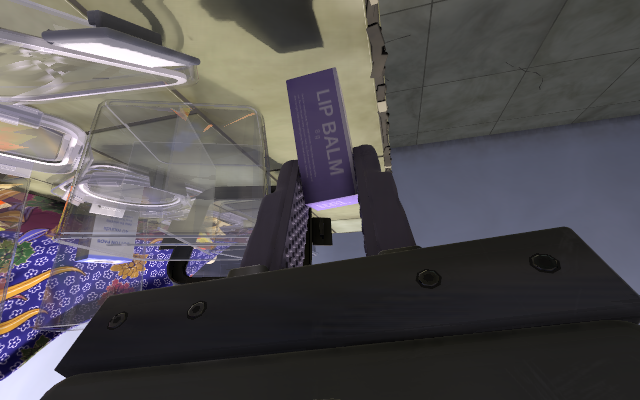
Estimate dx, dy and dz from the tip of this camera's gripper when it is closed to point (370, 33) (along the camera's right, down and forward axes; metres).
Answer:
(0.022, -0.074, 0.007)

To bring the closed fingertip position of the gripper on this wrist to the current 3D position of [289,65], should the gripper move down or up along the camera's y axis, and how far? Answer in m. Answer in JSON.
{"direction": "up", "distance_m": 0.067}

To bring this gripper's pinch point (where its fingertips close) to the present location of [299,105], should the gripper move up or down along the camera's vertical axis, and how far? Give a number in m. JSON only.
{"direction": "up", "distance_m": 0.030}

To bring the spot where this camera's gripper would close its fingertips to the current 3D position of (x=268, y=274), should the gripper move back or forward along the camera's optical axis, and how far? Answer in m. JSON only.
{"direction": "back", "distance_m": 0.082}

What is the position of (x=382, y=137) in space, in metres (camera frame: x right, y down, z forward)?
(0.057, -0.057, 0.269)

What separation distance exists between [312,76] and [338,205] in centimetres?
6.6

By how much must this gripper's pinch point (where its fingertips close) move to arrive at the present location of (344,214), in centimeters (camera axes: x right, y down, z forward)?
(3.9, 4.2, 38.0)

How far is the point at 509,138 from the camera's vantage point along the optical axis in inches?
64.72

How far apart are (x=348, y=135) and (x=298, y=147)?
0.080 ft

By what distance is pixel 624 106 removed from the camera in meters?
1.443

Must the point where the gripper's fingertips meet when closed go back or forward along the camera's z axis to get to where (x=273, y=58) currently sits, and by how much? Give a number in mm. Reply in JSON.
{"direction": "forward", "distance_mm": 22}

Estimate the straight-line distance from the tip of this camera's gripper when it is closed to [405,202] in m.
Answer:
1.613

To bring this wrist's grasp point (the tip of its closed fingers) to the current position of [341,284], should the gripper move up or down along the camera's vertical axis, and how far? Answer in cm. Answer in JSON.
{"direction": "down", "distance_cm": 3.3}

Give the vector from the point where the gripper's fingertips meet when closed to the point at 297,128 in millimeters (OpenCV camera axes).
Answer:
(-16, -19, -10)

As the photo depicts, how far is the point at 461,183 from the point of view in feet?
5.383

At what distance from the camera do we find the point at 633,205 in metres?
1.410

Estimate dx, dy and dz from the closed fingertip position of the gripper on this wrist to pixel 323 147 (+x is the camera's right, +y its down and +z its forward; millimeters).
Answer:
(-4, -9, -14)

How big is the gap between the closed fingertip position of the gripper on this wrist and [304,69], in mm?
74

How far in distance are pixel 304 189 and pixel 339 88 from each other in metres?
0.051

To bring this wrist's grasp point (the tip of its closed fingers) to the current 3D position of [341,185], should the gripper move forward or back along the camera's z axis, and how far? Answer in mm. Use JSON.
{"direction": "back", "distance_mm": 18}
